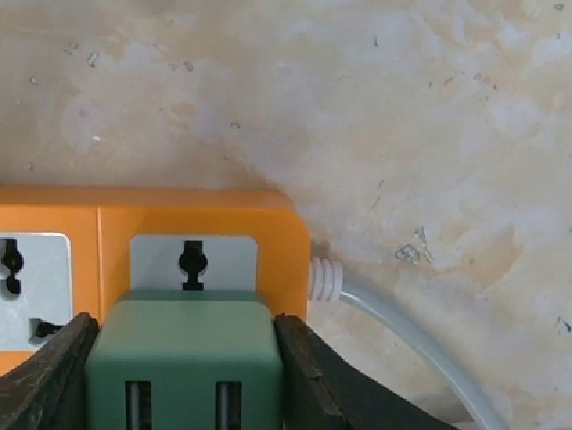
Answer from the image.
Of the spot at 243,358 and the spot at 162,169, the one nearer the lens is the spot at 243,358.
As for the spot at 211,308 and the spot at 322,43, the farther away is the spot at 322,43.
Relative to the camera, the spot at 463,133 sits at a depth of 19.0 cm.
In camera coordinates, the spot at 212,426 has a depth of 11.6 cm.
From the spot at 322,43 to the spot at 243,358 it is 10.2 cm.
The distance between the camera and the spot at 187,67 comes out to 17.7 cm.
